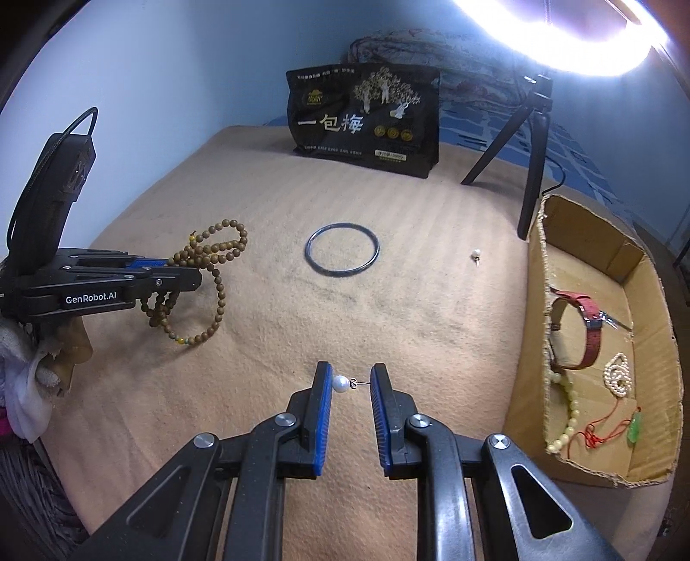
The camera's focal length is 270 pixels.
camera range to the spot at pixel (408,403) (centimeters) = 9.1
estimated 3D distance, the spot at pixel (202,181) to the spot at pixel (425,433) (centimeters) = 48.4
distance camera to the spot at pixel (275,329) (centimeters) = 20.5
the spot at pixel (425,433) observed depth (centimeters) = 6.9
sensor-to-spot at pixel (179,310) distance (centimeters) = 22.2
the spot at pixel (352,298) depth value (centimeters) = 21.9
